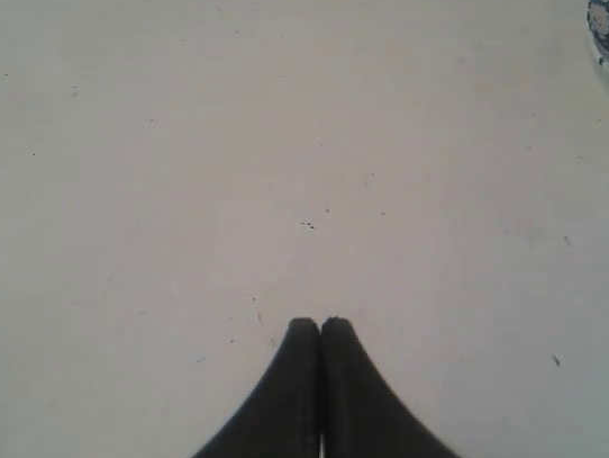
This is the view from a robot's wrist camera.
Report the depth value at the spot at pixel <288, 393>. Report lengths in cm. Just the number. 8.6
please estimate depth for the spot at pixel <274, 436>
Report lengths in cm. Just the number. 7.5
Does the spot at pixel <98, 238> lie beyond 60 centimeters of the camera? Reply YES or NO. NO.
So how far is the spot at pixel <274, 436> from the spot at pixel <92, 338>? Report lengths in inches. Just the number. 9.1
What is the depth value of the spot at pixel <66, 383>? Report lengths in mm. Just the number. 264
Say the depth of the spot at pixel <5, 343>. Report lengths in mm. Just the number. 283
